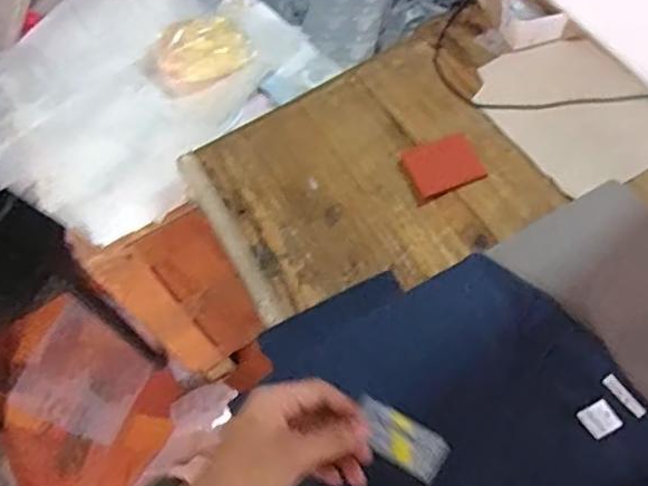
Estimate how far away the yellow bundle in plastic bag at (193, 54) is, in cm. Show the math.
Opposite edges: (151, 77), (242, 29)
True size: about 16.6 cm
Apparent size = sqrt((242 - 151)^2 + (77 - 29)^2) = 103 px
Focal length: about 650 px
Distance = focal length * true size / apparent size = 650 * 16.6 / 103 = 104.8 cm
